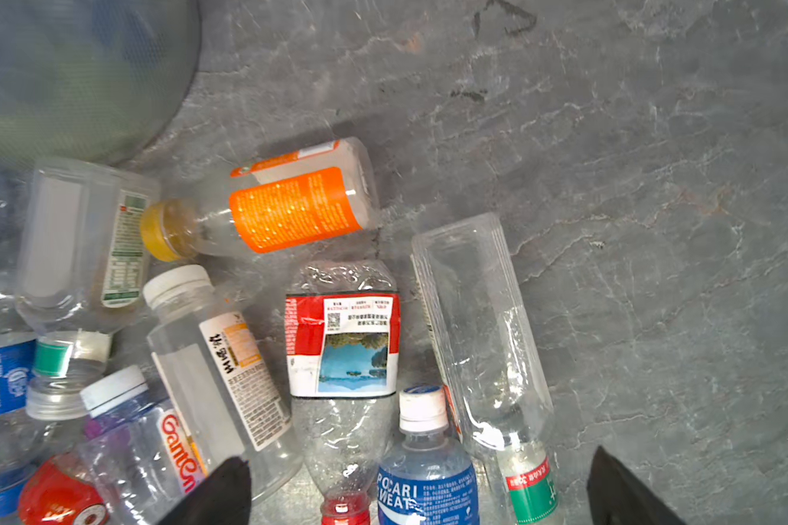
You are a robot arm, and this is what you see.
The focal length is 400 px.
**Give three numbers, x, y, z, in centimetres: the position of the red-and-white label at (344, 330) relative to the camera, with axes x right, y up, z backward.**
(-4.9, -4.8, -26.3)

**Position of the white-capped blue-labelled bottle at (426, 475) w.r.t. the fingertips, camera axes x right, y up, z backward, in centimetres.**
(0.6, -7.1, -13.8)

